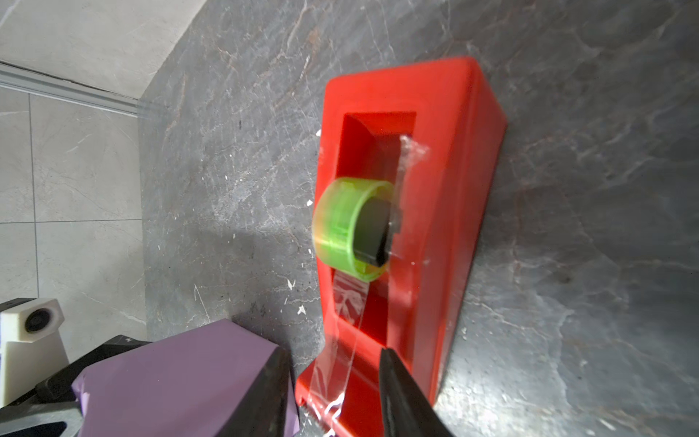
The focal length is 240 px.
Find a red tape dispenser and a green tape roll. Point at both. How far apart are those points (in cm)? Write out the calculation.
Red tape dispenser: pixel (446, 189), depth ≈ 7.8 cm
Green tape roll: pixel (340, 223), depth ≈ 8.7 cm
Offset across the image ≈ 3.5 cm
Depth offset = 8.7 - 7.8 = 0.9 cm
Straight-line distance = √(offset across the image² + depth offset²) = √(3.5² + 0.9²) = 3.6 cm
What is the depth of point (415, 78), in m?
0.076
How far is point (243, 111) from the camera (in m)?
0.273
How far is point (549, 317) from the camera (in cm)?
10.9
